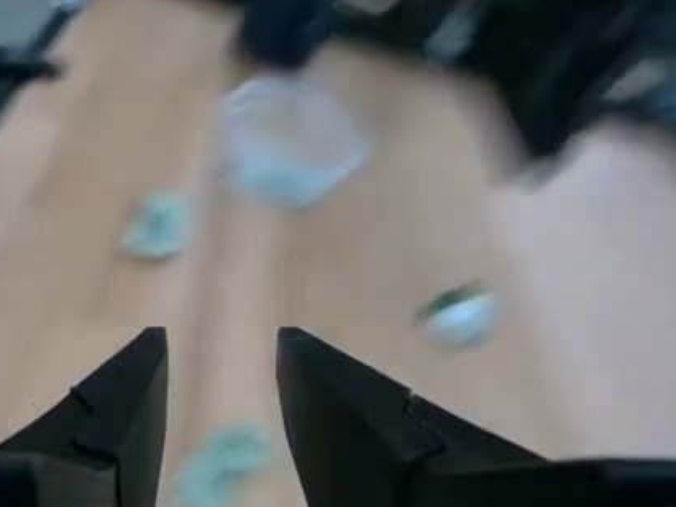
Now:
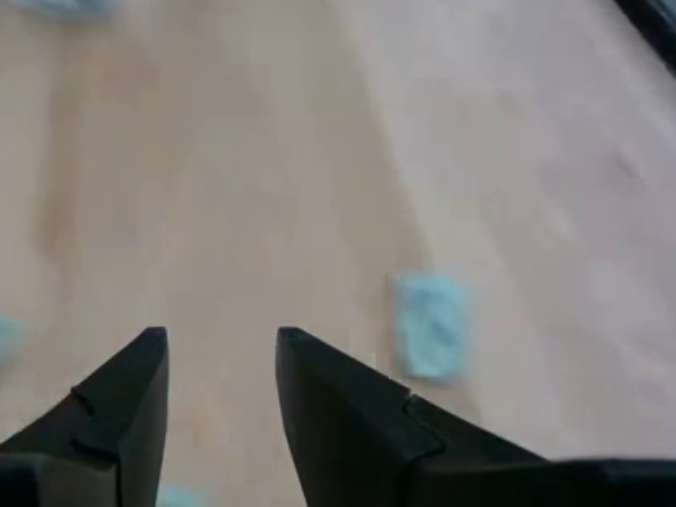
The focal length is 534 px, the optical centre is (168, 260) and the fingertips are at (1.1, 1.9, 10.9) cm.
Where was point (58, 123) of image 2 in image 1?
[281, 271]
